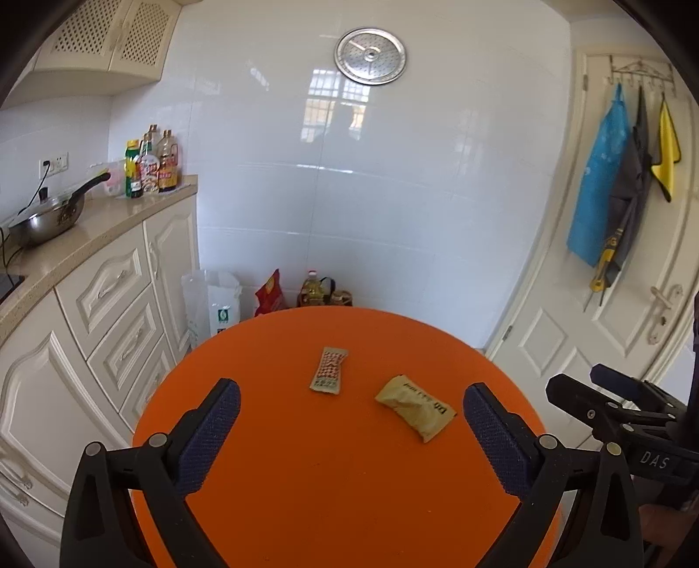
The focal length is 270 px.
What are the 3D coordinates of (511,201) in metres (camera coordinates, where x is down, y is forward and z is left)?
(-0.463, 1.136, -0.826)

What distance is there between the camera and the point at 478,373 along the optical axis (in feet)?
1.650

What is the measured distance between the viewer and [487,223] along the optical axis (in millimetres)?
1209

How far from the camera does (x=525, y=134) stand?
95.2cm

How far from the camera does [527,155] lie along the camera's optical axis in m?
1.004

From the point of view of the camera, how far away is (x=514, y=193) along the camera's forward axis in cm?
111.3

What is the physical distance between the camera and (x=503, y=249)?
126.1cm

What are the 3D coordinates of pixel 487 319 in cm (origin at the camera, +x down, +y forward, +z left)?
(16.1, 146.8, -83.7)

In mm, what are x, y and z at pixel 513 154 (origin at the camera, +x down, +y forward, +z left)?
(-677, 1019, -808)

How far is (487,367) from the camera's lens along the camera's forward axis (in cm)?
52.1

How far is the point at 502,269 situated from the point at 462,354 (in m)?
0.998

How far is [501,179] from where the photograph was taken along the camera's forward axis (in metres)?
1.091

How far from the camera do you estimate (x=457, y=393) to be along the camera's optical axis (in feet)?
1.470
